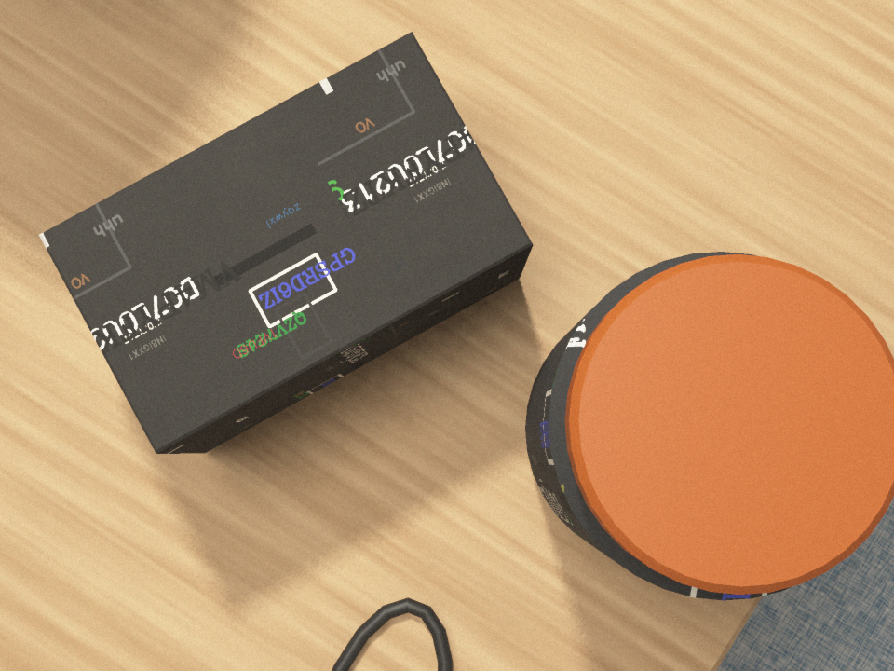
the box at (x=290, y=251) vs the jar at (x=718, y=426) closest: jar
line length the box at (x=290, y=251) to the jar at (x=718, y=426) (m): 0.126
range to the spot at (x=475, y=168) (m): 0.357
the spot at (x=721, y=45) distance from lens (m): 0.434
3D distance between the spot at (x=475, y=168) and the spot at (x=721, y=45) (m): 0.123
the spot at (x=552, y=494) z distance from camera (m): 0.361
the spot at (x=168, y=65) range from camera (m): 0.434
